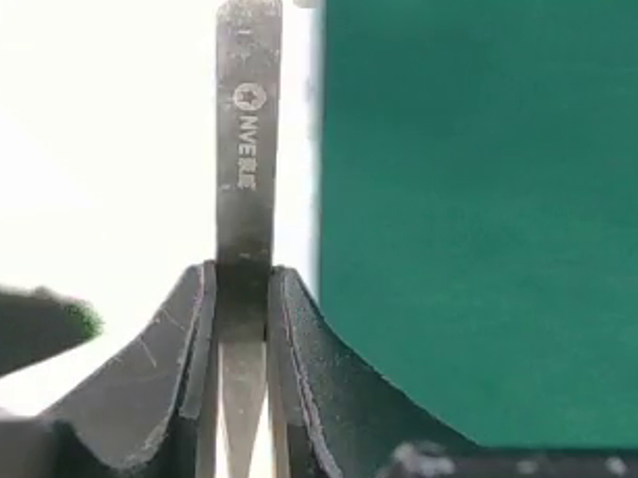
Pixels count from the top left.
How far are the spot at 123,71 and the spot at 352,219 from each other (centimeters)? Reply in plain English. -> I get 11.4 cm.
the depth at the spot at 572,285 (centimeters)? Reply in plain English. -> Around 27.7 cm.
Depth check: is the spot at 25,181 in front of the spot at 123,71 from the camera's point of view? True or false? -> False.
Is it the case that the spot at 104,281 is closer to the camera than the spot at 352,219? True or false? -> False.
Tell me the distance from the camera to the spot at 460,354. Give it in centimeters. Reply in plain English. -> Its depth is about 31.1 cm.
Estimate, in the real 3D scene, the distance from the spot at 350,190 to the spot at 460,354. Give it in centimeters. Reply in plain English. -> approx 7.3 cm
Give me the depth of the spot at 350,190. Give it in centimeters. Reply in plain English. -> 30.3 cm, roughly.
